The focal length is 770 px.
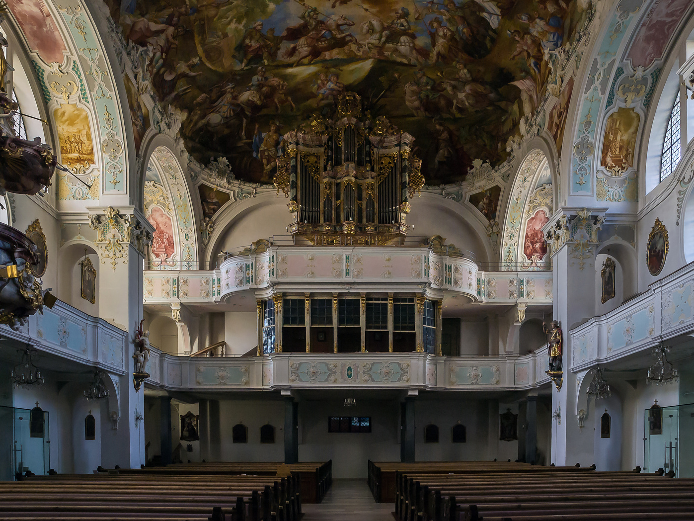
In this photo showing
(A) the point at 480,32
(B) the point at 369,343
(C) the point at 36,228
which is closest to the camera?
(C) the point at 36,228

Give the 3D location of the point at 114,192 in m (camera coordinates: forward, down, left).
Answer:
(21.94, -1.93, 6.63)

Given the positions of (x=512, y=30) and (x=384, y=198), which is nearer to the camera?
(x=512, y=30)

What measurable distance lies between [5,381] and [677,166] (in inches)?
706

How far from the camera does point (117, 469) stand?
62.1ft

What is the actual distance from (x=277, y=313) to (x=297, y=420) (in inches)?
187

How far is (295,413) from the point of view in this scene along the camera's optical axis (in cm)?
2873

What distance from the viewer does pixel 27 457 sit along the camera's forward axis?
20.2 metres

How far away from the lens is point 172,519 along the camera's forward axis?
27.7ft

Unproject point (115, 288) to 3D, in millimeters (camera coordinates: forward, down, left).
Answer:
(21947, 784, 6601)

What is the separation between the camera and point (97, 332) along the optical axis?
64.0 feet

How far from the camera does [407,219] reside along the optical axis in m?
31.8

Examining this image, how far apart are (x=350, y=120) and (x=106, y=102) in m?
10.4

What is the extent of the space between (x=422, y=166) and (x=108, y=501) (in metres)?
23.4

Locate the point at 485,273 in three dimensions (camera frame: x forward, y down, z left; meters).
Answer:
(28.97, 0.48, -5.19)

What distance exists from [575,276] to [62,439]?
51.1ft

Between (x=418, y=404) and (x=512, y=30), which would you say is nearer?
(x=512, y=30)

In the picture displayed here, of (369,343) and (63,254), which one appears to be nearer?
(63,254)

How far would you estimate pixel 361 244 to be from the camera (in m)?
28.5

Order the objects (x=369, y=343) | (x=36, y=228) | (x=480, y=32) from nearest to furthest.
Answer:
(x=36, y=228), (x=480, y=32), (x=369, y=343)

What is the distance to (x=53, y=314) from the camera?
1696 cm

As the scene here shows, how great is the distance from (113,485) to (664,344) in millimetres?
11159

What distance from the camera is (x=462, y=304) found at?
30.2 metres
